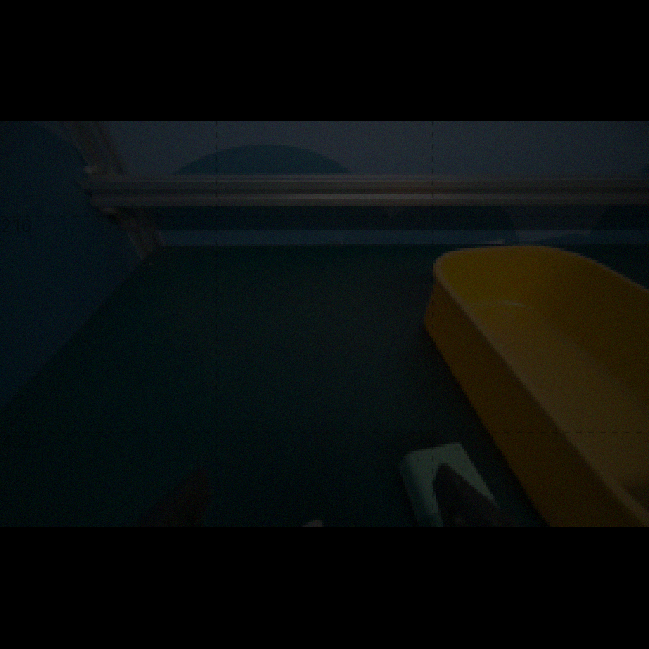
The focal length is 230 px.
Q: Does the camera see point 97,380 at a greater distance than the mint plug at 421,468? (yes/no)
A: yes
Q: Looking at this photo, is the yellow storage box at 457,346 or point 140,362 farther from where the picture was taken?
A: point 140,362
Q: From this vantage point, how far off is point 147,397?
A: 8.0 in
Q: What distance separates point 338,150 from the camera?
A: 13.0 in
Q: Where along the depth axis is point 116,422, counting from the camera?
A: 7.4 in
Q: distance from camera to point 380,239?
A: 16.0 in
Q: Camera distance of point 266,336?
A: 9.8 in
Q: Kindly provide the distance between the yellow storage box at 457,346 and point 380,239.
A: 10.6 in
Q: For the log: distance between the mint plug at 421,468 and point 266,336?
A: 7.1 in
